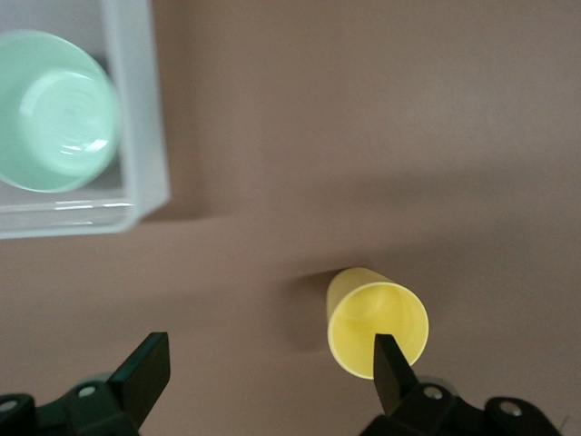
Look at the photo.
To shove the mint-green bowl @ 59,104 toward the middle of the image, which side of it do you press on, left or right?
left

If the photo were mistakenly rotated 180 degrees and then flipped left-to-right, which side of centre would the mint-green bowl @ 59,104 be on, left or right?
left

